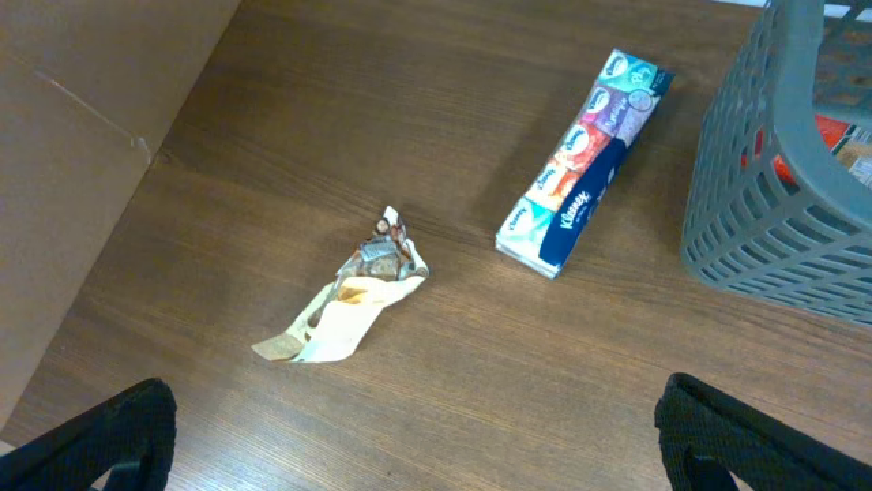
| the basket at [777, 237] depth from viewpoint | 11.4 in |
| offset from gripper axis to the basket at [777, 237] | Right by 8.9 in, down by 2.0 in |
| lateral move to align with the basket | Right by 8.9 in |
